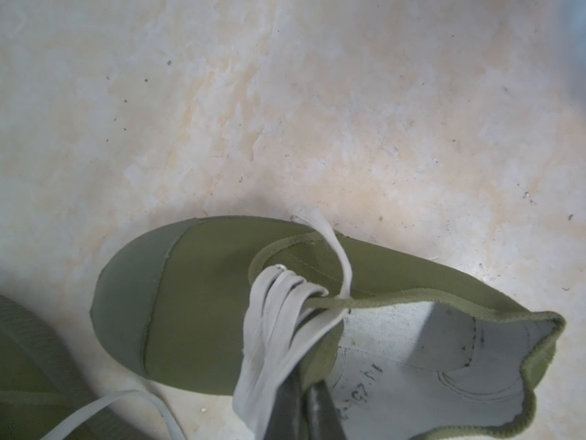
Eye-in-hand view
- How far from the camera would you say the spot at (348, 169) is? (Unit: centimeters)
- Approx. 19.4 cm.
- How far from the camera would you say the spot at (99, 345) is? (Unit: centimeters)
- Approx. 19.1 cm.
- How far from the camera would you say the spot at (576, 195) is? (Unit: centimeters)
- Approx. 18.6 cm.
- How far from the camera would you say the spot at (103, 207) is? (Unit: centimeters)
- Approx. 19.9 cm.
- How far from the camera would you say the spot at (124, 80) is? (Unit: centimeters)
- Approx. 20.5 cm.
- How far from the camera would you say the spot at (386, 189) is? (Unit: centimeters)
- Approx. 19.2 cm.
